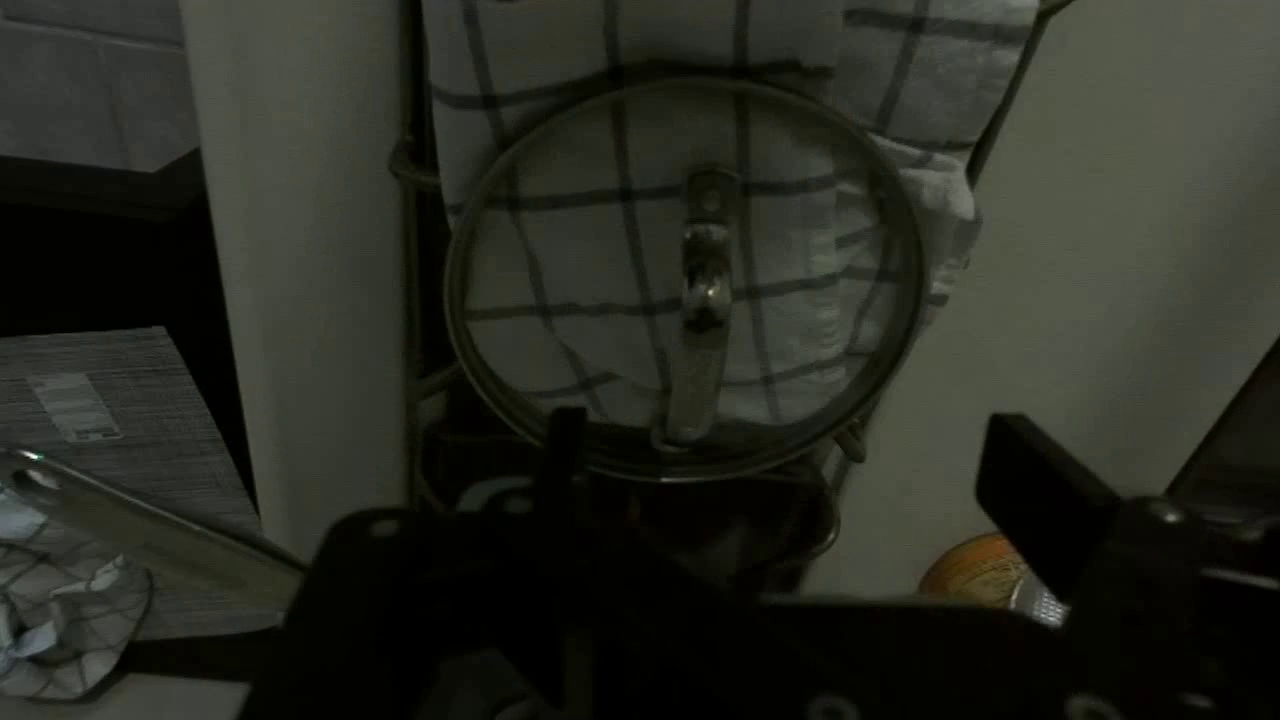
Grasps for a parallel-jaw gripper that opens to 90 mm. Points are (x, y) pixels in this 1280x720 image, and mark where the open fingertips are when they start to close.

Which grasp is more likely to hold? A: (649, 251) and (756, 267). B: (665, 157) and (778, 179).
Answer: A

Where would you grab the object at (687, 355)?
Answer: [[643, 297], [754, 304]]

